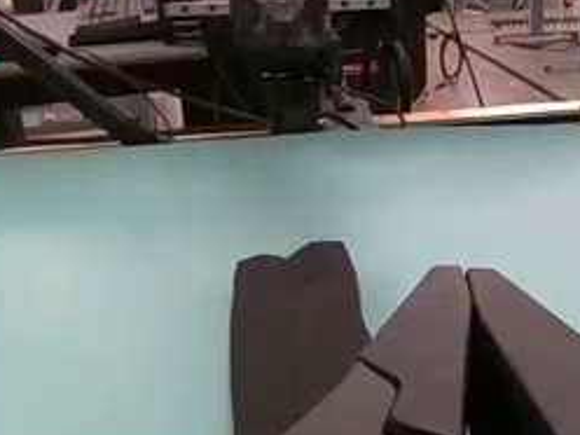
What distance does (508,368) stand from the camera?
0.075 meters

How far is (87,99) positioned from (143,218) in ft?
0.679

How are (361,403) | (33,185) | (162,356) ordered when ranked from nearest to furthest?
(361,403) → (162,356) → (33,185)

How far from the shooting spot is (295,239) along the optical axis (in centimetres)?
58.8

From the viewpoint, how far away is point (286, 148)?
0.766 m

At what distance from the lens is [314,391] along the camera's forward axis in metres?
0.406

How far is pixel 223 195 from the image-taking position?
0.673 meters

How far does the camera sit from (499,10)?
15.688ft

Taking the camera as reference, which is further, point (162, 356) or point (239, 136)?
point (239, 136)

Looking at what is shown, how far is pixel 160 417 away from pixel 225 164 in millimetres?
355

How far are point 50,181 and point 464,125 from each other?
440 millimetres

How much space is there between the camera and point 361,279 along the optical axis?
1.745 ft

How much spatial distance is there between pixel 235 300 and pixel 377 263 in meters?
0.114

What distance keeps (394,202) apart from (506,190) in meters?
0.100

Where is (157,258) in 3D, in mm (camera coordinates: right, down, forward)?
(-94, 29, 575)

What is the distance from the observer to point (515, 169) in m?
0.686

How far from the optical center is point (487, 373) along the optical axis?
83 mm

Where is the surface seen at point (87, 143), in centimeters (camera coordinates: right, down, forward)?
(-20.6, -7.7, 81.3)

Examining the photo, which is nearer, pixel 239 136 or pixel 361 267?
pixel 361 267

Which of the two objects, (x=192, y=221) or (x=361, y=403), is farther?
(x=192, y=221)

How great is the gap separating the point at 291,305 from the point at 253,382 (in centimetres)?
7.6

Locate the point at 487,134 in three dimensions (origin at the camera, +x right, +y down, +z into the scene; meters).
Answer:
(0.207, -0.087, 0.771)

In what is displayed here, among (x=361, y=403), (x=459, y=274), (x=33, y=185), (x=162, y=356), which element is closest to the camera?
(x=361, y=403)
